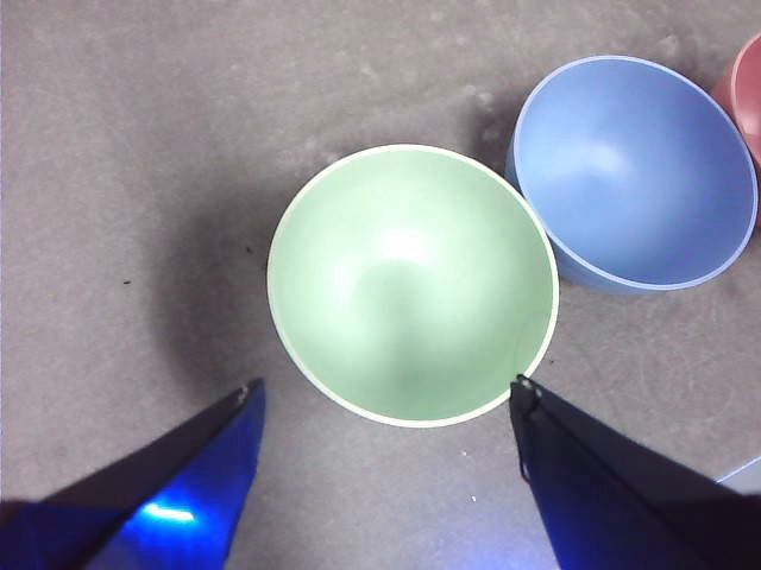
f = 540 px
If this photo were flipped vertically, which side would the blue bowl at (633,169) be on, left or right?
Right

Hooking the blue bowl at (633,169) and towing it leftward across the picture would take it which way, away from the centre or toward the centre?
Toward the centre

